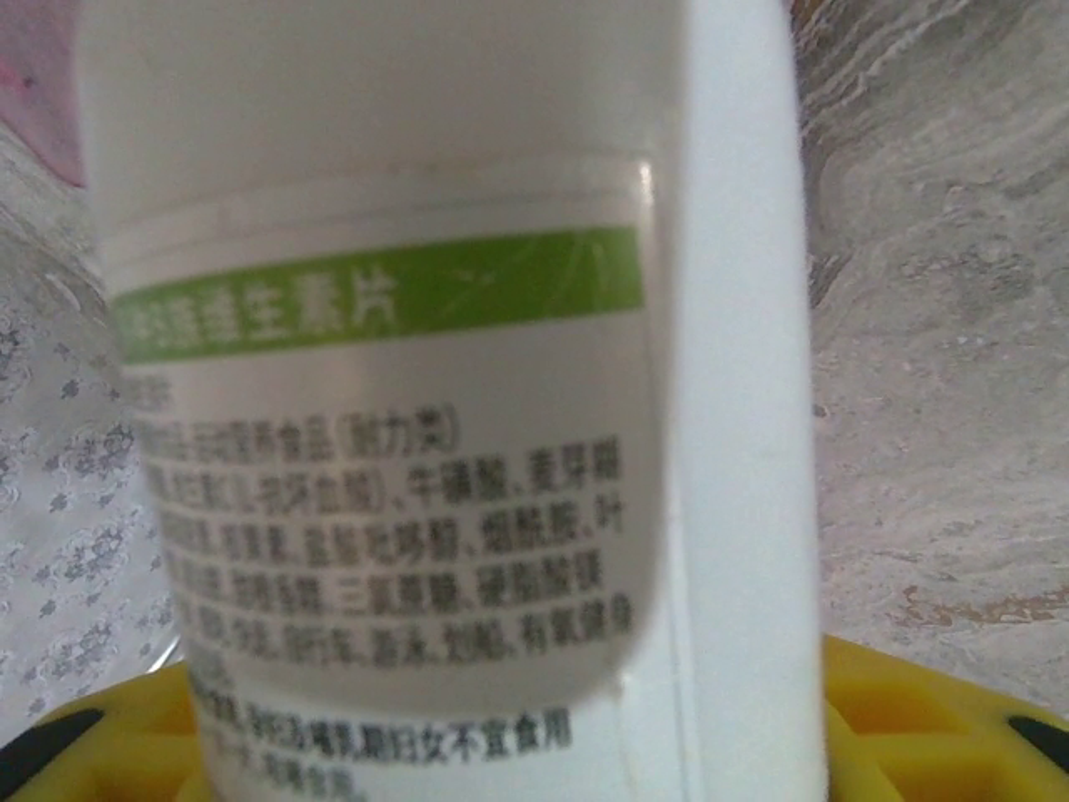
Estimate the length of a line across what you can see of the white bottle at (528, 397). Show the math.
Real size ≈ 5.4 cm
Opposite edges: (139, 413), (807, 386)
Apparent size = sqrt((807 - 139)^2 + (413 - 386)^2) = 669 px
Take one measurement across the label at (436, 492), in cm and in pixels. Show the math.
Real size ≈ 3.9 cm
Opposite edges: (158, 507), (660, 480)
Apparent size = sqrt((660 - 158)^2 + (507 - 480)^2) = 503 px
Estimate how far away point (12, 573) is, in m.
0.465
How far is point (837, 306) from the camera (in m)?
0.109
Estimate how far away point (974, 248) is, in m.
0.090
